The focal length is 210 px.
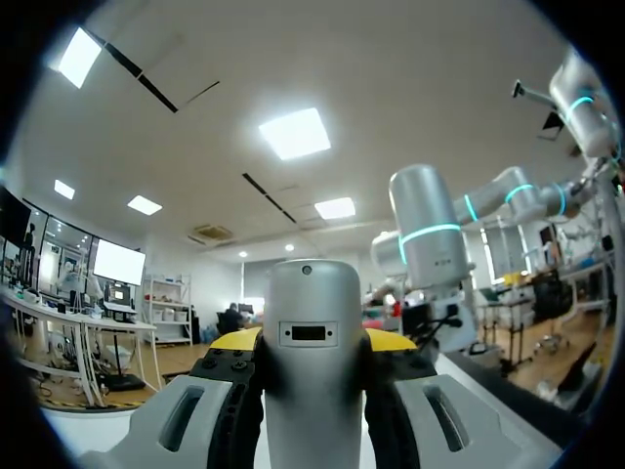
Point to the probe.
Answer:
[312, 392]

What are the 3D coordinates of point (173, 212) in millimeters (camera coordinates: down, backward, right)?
(-535, -3142, -2664)

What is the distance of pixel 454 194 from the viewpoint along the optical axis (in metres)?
3.156

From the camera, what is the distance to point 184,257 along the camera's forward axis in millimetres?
4481

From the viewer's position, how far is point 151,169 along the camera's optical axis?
79.19 inches

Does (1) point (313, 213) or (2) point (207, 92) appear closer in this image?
(2) point (207, 92)

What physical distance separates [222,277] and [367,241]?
4063 mm

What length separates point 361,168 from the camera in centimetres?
259.7

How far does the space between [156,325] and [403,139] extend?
5.538 meters

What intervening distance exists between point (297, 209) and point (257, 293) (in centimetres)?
294.9

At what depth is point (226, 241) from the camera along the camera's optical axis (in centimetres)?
471.2

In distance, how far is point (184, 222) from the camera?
3534mm

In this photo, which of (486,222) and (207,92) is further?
(486,222)

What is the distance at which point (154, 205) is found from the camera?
278.1 centimetres

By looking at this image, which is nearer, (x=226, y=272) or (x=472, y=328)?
(x=472, y=328)

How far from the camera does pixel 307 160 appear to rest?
2406 millimetres

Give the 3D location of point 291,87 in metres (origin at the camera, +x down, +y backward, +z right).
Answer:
(-1.336, -1.425, -0.223)

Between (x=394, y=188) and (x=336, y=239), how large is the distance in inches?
176.91
